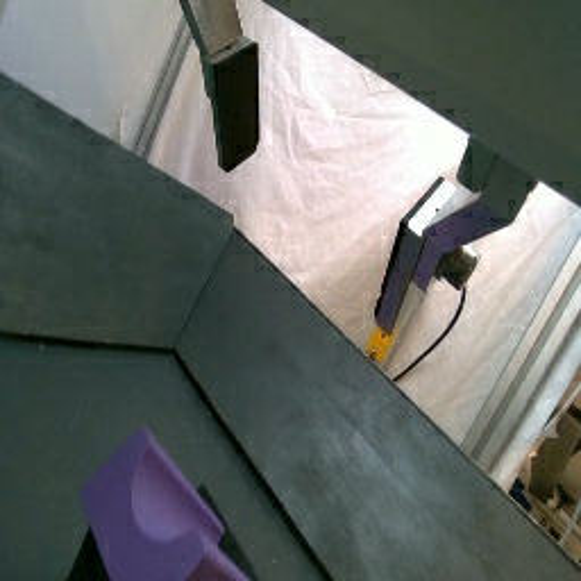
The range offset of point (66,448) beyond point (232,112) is 0.11 meters.
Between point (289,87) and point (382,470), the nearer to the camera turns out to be point (382,470).
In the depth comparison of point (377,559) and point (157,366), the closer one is point (377,559).
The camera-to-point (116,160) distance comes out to 0.47 meters.
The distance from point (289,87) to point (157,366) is 0.56 meters.
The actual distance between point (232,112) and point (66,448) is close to 0.26 meters.
